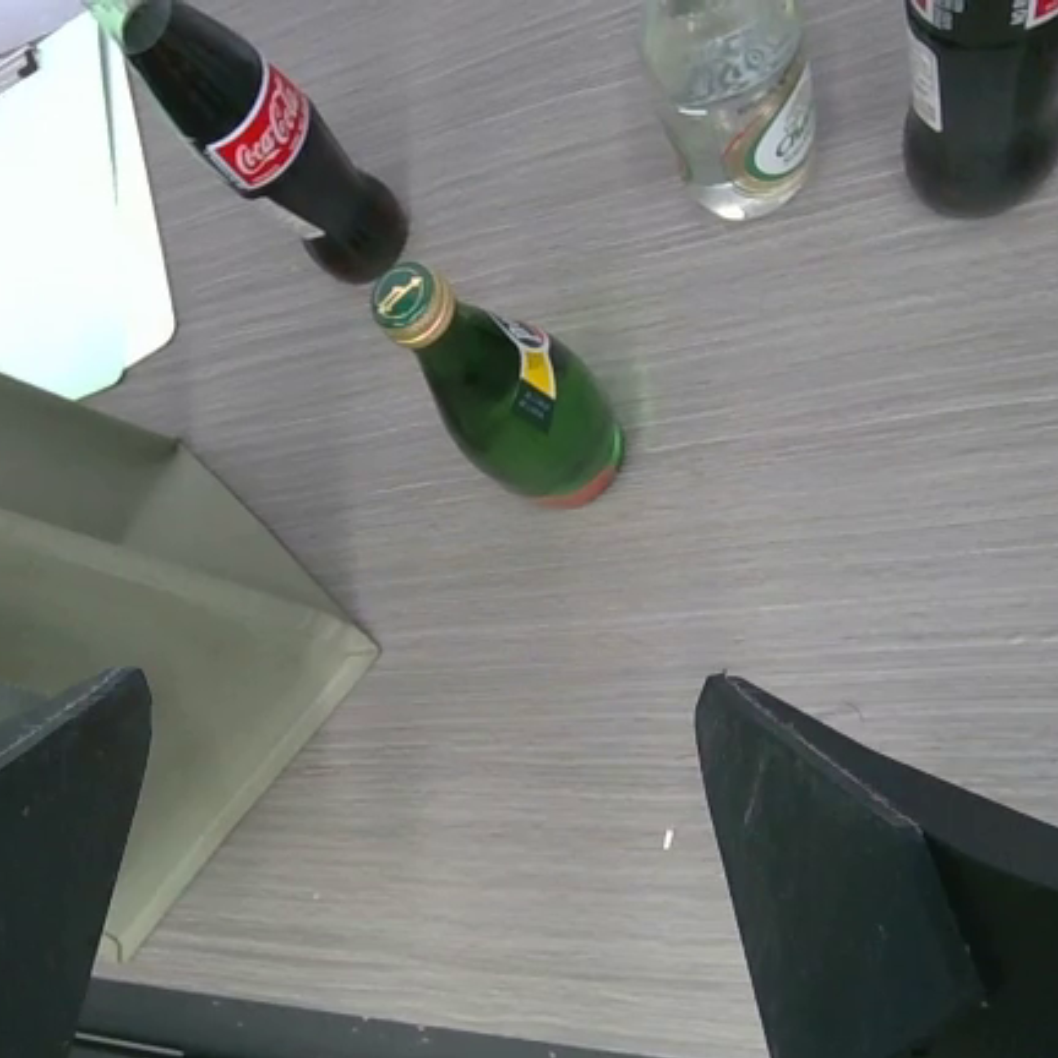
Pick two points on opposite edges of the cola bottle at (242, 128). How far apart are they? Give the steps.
Physical span ≈ 5.4 cm
Opposite edges: (209, 160), (292, 84)
Span in pixels = sqrt((292 - 209)^2 + (160 - 84)^2) = 113 px
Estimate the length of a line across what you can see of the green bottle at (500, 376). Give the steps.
Physical span ≈ 5.5 cm
Opposite edges: (448, 429), (543, 334)
Span in pixels = sqrt((543 - 448)^2 + (429 - 334)^2) = 134 px
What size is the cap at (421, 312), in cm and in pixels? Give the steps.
Physical span ≈ 2.8 cm
Opposite edges: (385, 276), (442, 333)
Span in pixels = sqrt((442 - 385)^2 + (333 - 276)^2) = 81 px
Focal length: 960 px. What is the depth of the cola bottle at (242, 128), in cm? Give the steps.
Depth = focal length * physical span / span in pixels = 960 * 5.4 / 113 = 45.9 cm
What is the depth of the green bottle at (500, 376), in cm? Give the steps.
Depth = focal length * physical span / span in pixels = 960 * 5.5 / 134 = 39.4 cm
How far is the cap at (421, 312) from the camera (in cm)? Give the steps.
Depth = focal length * physical span / span in pixels = 960 * 2.8 / 81 = 33.2 cm
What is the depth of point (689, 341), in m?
0.479
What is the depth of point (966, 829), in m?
0.086
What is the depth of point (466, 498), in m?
0.517
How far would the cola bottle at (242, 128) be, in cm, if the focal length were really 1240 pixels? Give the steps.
Depth = focal length * physical span / span in pixels = 1240 * 5.4 / 113 = 59.3 cm
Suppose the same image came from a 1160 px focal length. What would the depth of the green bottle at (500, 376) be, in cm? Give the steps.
Depth = focal length * physical span / span in pixels = 1160 * 5.5 / 134 = 47.6 cm
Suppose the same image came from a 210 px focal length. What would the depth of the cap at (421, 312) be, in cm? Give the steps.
Depth = focal length * physical span / span in pixels = 210 * 2.8 / 81 = 7.3 cm
